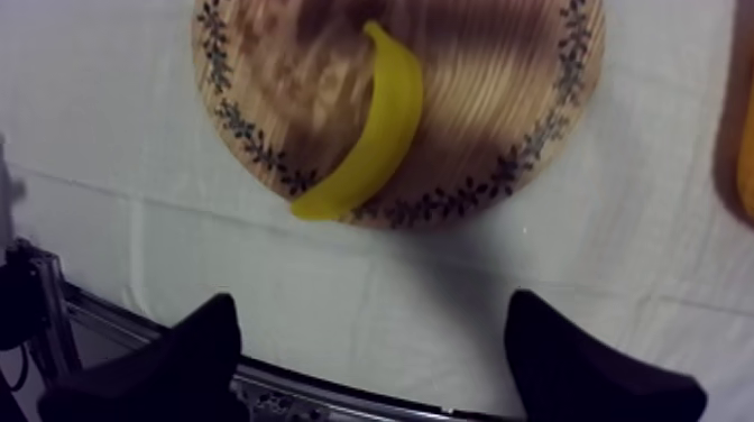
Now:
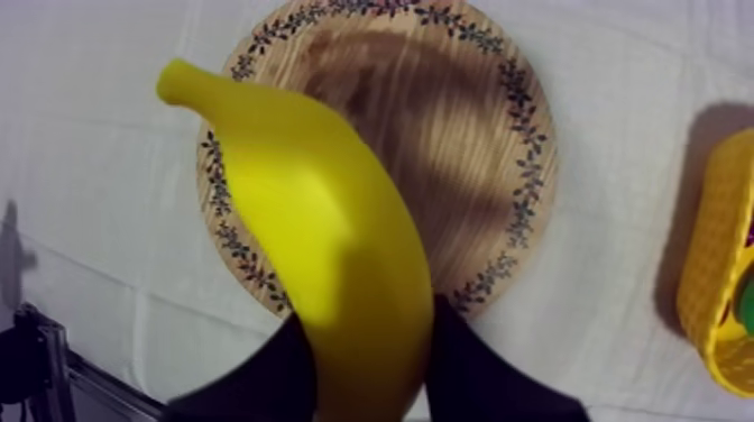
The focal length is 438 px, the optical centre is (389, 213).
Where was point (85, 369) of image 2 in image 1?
[85, 301]
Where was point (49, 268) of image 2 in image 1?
[39, 194]
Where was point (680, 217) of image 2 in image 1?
[734, 85]
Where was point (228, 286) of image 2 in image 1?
[232, 176]
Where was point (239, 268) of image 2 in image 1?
[243, 150]
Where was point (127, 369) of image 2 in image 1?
[126, 292]
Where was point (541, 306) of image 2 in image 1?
[594, 178]
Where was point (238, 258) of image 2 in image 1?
[242, 139]
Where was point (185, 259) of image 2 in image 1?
[183, 152]
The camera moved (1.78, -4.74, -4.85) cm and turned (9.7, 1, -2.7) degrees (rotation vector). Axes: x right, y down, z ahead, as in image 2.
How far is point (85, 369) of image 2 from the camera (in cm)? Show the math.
Match in image 1: (85, 301)
Lens distortion: too large to triangulate
Estimated depth ≈ 43.8 cm
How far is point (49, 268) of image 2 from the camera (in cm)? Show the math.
Match in image 1: (39, 194)
Lens distortion: too large to triangulate
Estimated depth ≈ 43.1 cm
